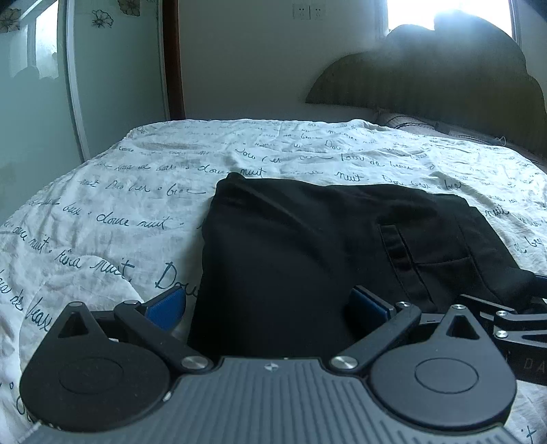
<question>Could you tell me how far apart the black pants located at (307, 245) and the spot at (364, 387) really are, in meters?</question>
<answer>About 0.124 metres</answer>
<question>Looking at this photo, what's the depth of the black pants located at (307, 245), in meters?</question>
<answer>About 0.171 metres</answer>
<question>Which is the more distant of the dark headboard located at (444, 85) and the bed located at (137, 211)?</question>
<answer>The dark headboard</answer>
